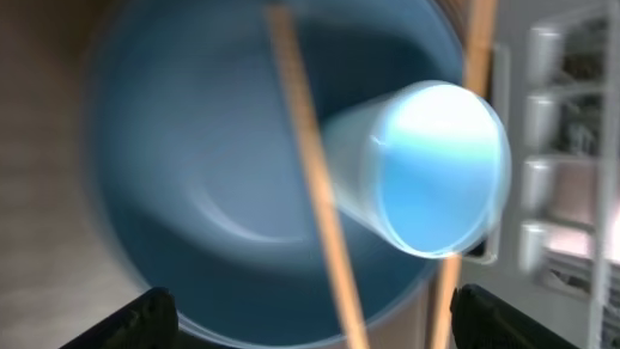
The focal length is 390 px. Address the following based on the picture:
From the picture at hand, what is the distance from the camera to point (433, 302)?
0.945ft

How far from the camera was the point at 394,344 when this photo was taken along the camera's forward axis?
0.278 metres

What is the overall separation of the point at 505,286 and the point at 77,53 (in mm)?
283

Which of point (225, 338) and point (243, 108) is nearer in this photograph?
point (225, 338)

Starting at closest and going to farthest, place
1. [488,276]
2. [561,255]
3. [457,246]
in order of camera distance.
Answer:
[457,246]
[561,255]
[488,276]

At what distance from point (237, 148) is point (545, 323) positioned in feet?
0.689

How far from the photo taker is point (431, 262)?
0.219m

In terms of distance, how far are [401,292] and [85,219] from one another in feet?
0.556

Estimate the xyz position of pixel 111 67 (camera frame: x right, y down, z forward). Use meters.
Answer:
(-0.080, -0.043, 0.156)

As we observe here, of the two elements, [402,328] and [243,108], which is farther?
[402,328]

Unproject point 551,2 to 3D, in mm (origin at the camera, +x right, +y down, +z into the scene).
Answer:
(141, -101, 224)

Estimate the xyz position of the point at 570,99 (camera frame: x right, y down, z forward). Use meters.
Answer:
(0.152, -0.044, 0.224)

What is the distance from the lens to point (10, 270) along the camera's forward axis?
183 millimetres

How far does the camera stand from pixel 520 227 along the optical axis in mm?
245

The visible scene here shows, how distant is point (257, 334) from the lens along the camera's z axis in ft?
0.619

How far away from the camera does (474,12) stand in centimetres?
21.1

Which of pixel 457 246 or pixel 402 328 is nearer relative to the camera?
pixel 457 246

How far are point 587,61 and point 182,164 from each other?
229mm

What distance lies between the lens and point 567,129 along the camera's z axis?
22.8 centimetres

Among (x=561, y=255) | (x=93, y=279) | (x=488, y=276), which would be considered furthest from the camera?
(x=488, y=276)

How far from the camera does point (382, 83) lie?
237 mm

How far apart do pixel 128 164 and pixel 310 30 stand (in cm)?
12.4

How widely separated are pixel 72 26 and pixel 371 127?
149 mm
